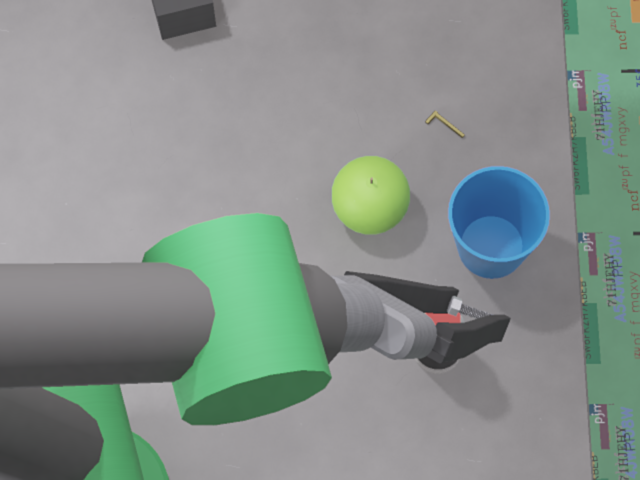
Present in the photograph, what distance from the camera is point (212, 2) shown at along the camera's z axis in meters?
1.83

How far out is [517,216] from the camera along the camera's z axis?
179.7 centimetres

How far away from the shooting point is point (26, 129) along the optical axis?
185.2 cm

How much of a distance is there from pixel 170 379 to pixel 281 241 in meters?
0.11

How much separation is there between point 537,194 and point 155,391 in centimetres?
37.4

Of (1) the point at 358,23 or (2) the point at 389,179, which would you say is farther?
(1) the point at 358,23

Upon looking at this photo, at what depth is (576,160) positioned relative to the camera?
8.498 ft

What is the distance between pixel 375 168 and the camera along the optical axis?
5.807ft

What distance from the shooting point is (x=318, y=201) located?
1827mm

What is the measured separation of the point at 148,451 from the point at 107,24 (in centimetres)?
41.8

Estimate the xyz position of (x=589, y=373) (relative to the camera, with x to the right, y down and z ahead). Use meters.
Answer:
(0.332, 0.165, 2.500)

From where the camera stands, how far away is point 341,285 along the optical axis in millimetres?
1346

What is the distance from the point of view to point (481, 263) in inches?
68.44

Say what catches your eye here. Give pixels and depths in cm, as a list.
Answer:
- bolt [464, 309]: 149.8 cm

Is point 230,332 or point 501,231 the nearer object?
point 230,332

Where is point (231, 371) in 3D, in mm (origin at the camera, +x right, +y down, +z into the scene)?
(-53, 78, 1206)

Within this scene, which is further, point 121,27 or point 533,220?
point 121,27

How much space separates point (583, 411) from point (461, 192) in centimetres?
21.9
